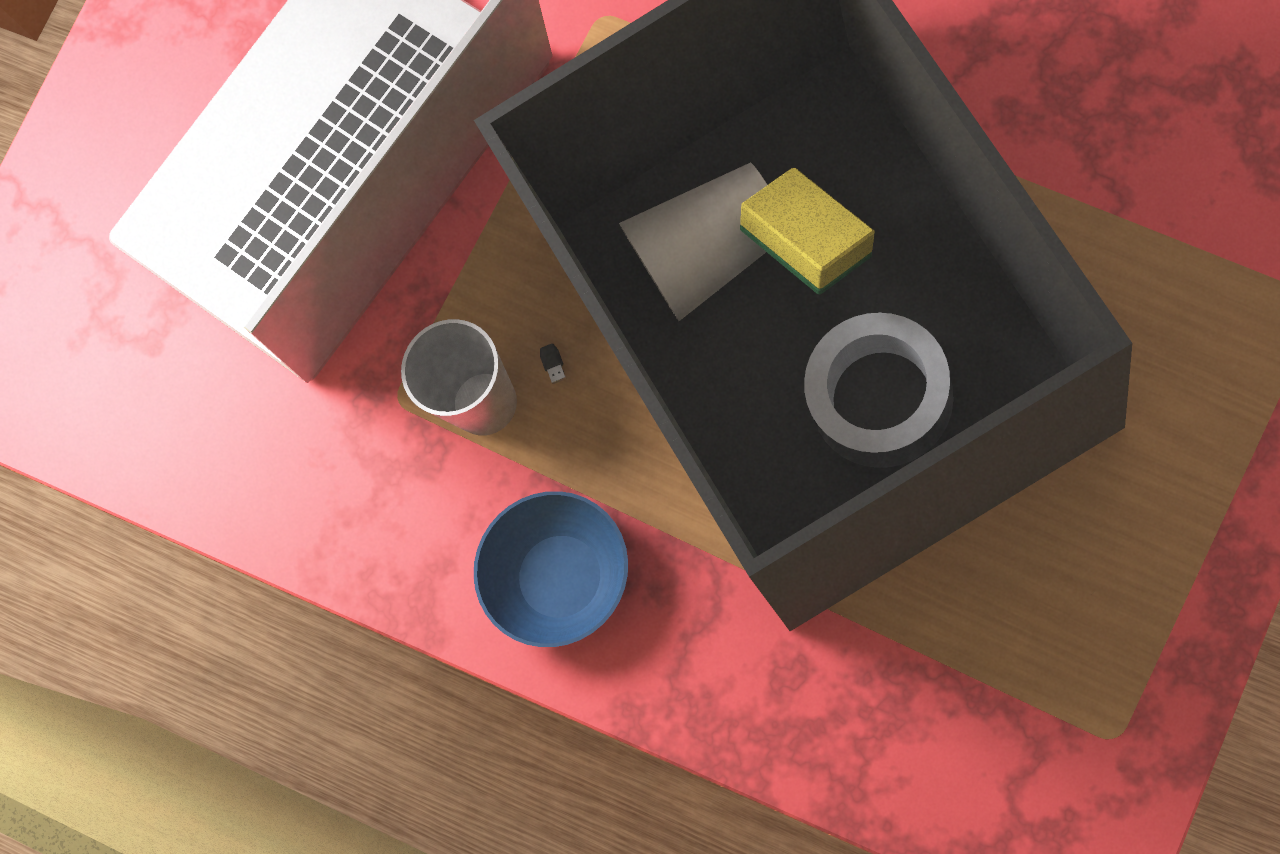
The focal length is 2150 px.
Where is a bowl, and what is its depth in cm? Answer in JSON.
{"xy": [550, 569], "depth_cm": 169.8}
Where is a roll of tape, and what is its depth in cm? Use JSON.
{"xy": [861, 344], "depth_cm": 166.4}
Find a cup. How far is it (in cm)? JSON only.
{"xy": [459, 377], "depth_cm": 174.1}
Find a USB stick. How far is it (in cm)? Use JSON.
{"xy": [552, 363], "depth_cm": 173.6}
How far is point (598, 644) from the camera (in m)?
1.679
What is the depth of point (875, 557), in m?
1.585
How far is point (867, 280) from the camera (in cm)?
170.9
